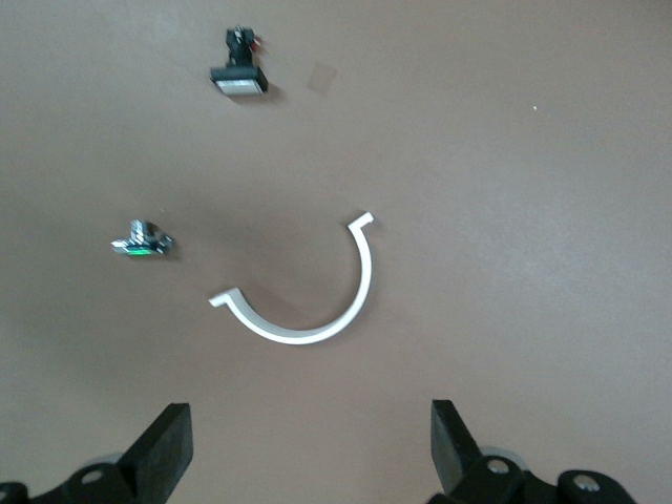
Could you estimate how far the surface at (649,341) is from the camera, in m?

0.416 metres

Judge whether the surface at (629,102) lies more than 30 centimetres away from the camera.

yes

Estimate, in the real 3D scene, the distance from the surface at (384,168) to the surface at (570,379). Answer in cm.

29.7 centimetres

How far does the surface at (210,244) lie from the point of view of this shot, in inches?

17.6 inches

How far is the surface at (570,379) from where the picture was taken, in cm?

42.7 centimetres

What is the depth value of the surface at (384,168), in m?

0.422 metres

